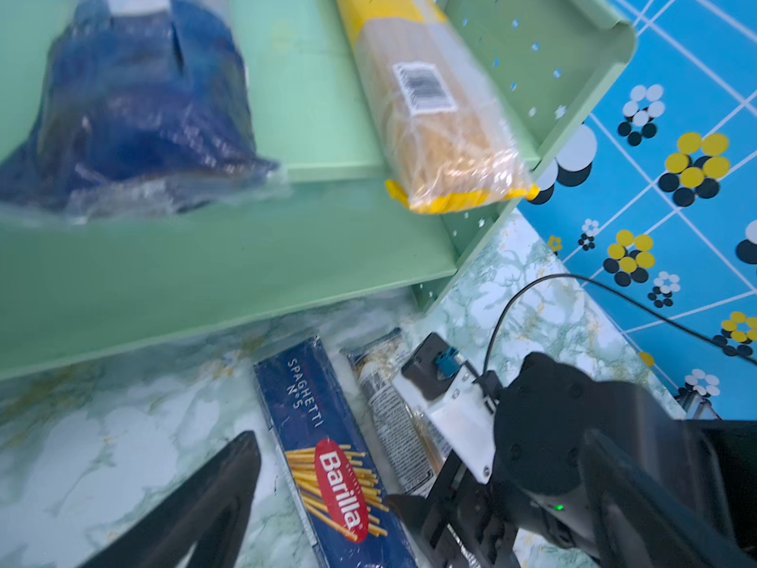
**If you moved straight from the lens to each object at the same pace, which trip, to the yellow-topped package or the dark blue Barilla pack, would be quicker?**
the yellow-topped package

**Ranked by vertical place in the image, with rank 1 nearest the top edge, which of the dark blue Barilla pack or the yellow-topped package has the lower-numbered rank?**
the yellow-topped package

